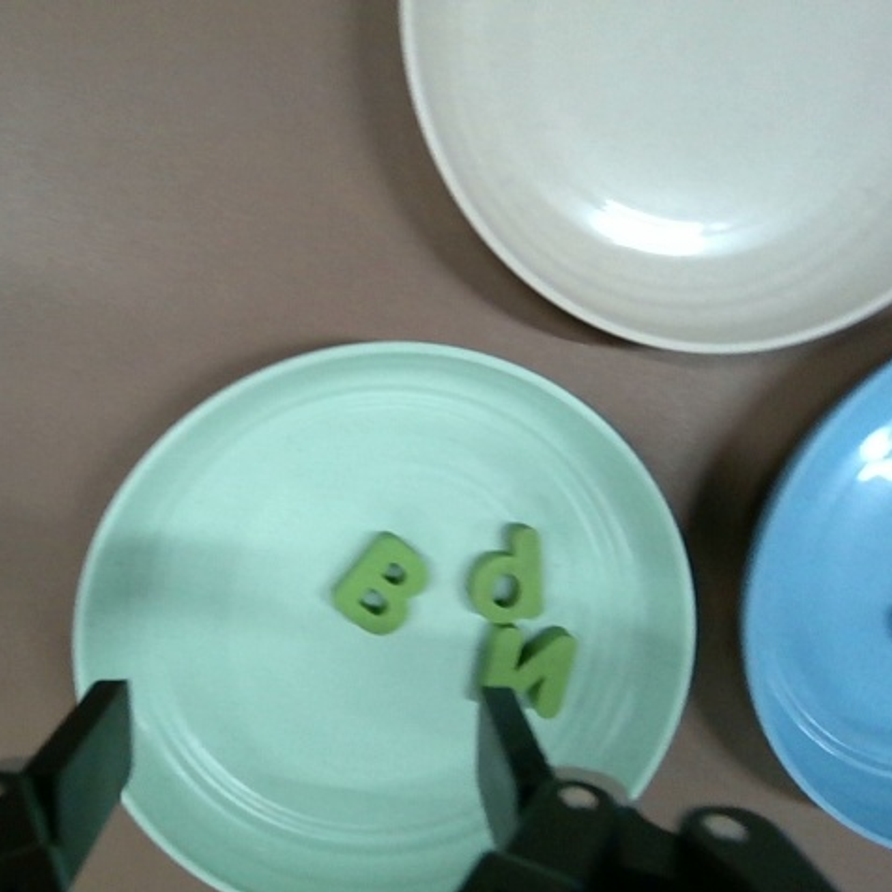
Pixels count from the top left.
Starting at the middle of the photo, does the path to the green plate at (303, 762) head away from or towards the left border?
Towards.
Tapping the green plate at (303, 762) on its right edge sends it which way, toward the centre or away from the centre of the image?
Away from the centre.
